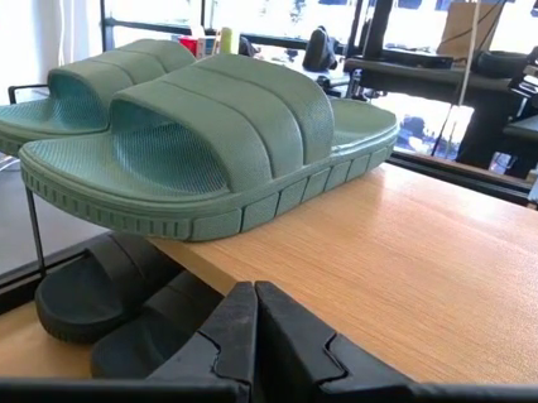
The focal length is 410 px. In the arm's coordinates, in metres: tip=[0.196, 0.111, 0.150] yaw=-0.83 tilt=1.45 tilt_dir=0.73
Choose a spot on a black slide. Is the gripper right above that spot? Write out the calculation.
Black slide: pixel (91, 296)
Spot straight below the gripper: (245, 357)
Error right in the picture: about -0.098 m
Error up in the picture: about 0.175 m
Picture right, in the arm's axes = (cos(yaw), sin(yaw)) = (cos(-0.83), sin(-0.83)) = (0.675, -0.738)
Picture up, in the arm's axes = (-sin(yaw), cos(yaw)) = (0.738, 0.675)
Move = error right * picture right + error up * picture up = -0.098 * (0.675, -0.738) + 0.175 * (0.738, 0.675) = (0.063, 0.190) m
Goal = tip + move = (0.196, 0.111) + (0.063, 0.190) = (0.259, 0.301) m
Distance to move = sqrt(0.063^2 + 0.190^2) = 0.200 m
Lined up (within 0.02 m)? 0.200 >= 0.02, so no
